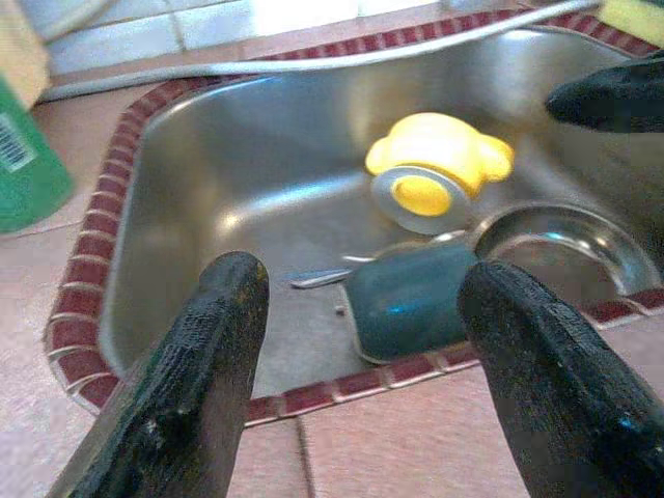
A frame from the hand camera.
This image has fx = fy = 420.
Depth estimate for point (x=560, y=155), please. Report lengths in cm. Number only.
41.7
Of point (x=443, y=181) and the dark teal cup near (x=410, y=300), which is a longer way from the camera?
point (x=443, y=181)
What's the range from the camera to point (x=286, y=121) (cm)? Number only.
40.5
